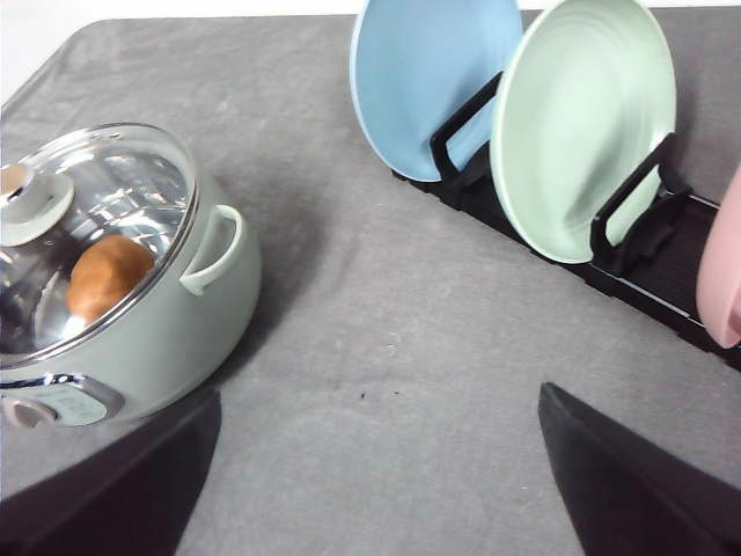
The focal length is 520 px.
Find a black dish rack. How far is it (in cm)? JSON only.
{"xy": [650, 271], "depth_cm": 43.0}
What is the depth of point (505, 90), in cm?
34.8
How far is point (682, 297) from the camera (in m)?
0.410
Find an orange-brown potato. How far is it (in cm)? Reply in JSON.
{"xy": [111, 266], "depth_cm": 44.1}
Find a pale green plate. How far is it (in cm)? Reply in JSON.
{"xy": [587, 93], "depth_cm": 41.7}
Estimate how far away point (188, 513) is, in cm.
10.5
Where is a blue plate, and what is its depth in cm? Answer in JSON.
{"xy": [423, 55], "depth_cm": 48.0}
